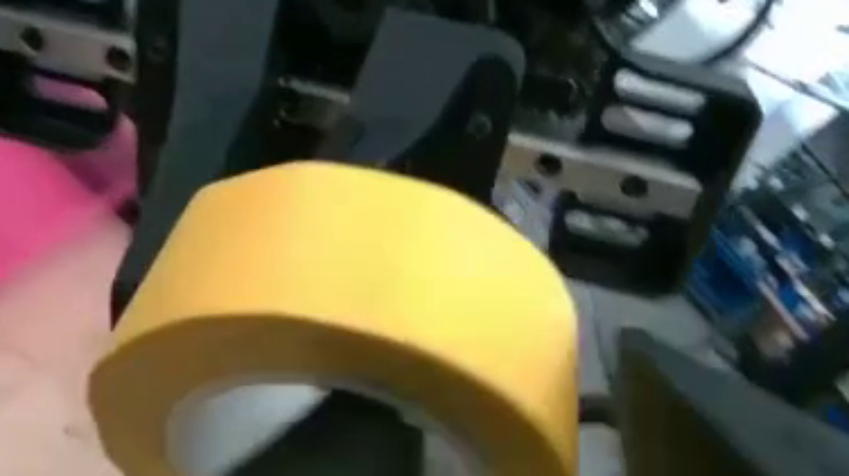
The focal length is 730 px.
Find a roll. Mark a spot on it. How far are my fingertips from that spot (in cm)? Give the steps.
Where the fingertips would meet: at (514, 350), depth ≈ 11.0 cm
Roll: at (337, 280), depth ≈ 7.6 cm
Ahead = object depth - fingertip depth = 7.6 - 11.0 = -3.4 cm
Right of the fingertips ≈ -2.1 cm
Down from the fingertips ≈ -1.3 cm
Total distance = √(ahead² + right² + down²) = √((-3.4)² + (-2.1)² + (-1.3)²) = 4.2 cm
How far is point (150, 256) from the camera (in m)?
0.102
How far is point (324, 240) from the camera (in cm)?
8.0
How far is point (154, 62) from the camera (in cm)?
15.5
